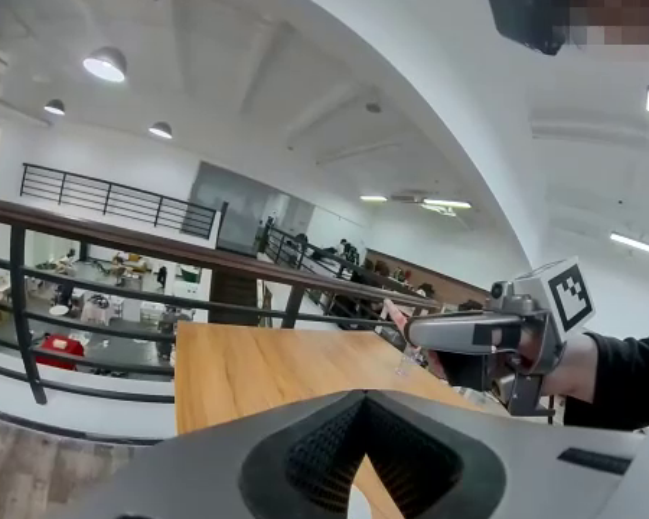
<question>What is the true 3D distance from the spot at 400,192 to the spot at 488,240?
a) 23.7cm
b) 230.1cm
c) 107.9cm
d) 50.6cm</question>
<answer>b</answer>
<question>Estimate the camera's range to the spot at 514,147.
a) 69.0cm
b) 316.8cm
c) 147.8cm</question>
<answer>c</answer>
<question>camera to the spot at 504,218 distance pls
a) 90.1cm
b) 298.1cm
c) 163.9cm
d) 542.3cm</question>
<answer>c</answer>
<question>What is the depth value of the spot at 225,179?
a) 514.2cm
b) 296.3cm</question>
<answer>a</answer>
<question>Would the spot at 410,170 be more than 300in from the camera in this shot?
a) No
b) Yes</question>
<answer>a</answer>
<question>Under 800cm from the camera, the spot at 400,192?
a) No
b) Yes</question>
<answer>b</answer>
